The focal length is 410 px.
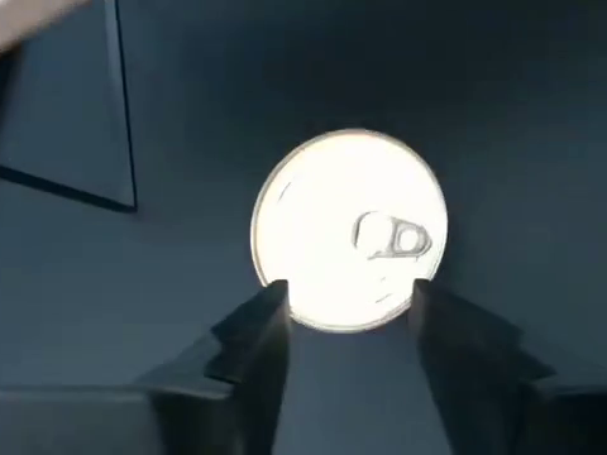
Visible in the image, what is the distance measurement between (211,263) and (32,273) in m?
0.16

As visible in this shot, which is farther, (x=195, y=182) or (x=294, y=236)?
(x=195, y=182)

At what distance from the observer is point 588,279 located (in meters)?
0.18

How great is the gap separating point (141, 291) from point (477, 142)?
0.22 m

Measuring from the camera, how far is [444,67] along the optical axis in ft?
0.72

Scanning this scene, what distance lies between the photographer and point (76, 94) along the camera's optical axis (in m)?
0.33

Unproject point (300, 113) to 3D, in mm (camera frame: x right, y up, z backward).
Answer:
(-2, 69, -249)

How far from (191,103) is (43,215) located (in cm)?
15.1

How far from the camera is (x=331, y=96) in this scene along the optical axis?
242 millimetres

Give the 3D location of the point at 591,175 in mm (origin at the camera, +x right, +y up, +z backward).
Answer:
(132, 24, -185)

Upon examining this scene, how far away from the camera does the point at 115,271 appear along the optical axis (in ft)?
0.92

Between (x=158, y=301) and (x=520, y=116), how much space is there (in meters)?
0.23

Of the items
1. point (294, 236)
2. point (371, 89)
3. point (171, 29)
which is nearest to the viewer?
point (294, 236)

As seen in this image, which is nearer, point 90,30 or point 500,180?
point 500,180

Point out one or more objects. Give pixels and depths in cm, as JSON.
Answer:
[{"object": "silver-topped tin", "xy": [349, 228], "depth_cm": 17.9}]

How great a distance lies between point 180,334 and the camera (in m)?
0.25

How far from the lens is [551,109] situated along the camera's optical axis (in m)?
0.20

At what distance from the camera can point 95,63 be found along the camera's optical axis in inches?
12.89
